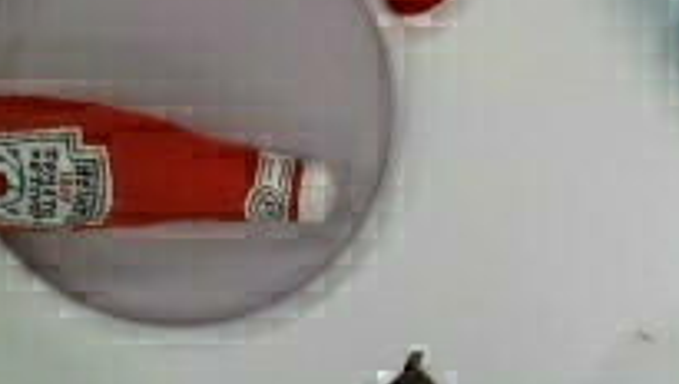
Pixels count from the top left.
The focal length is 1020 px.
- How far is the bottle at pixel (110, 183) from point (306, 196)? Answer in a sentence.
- It comes to 10.2 centimeters.
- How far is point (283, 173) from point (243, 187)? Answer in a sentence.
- It comes to 2.2 centimeters.
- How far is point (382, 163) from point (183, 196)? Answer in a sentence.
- It comes to 11.2 centimeters.
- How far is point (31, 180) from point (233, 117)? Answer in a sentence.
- It comes to 11.3 centimeters.
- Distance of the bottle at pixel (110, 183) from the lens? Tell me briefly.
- Roughly 54.0 centimeters.
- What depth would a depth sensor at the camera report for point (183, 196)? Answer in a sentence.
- It's roughly 54.3 centimeters from the lens.
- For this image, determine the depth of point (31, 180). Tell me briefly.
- 53.9 centimeters, roughly.
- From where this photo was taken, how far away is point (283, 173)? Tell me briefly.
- 55.0 centimeters, roughly.
